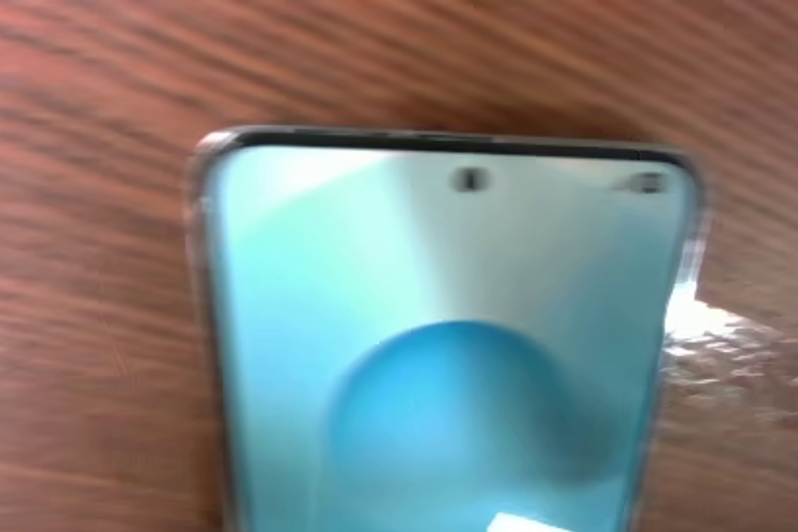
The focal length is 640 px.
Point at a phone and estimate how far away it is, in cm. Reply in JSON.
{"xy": [441, 272], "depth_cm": 9.0}
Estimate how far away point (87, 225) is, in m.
0.085
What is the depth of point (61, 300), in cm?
8.9
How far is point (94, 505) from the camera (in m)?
0.103
